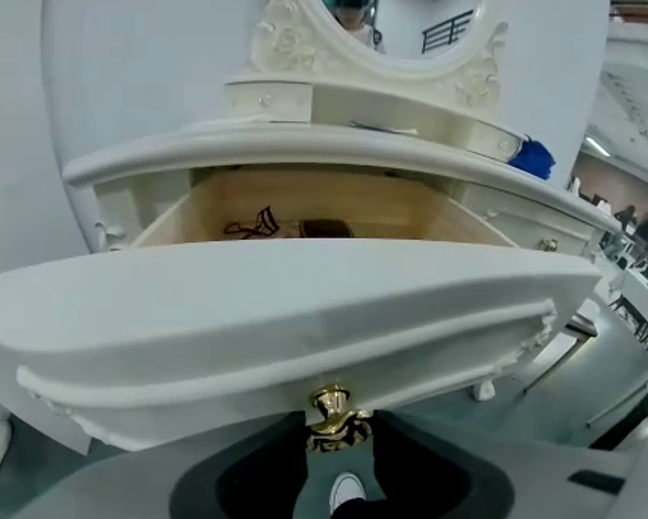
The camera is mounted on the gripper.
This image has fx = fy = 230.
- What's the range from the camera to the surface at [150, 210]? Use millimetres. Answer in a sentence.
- From the lens, the surface at [150, 210] is about 239 millimetres away.
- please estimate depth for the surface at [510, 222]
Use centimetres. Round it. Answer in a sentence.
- The surface at [510, 222] lies at roughly 30 centimetres from the camera.
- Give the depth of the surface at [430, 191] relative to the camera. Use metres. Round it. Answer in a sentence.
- The surface at [430, 191] appears at a camera distance of 0.31 metres.
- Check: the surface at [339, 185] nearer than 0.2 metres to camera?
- No
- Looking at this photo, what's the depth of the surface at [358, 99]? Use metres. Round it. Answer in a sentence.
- From where the picture was taken, the surface at [358, 99] is about 0.49 metres away.
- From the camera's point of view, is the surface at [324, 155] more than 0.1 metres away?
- Yes
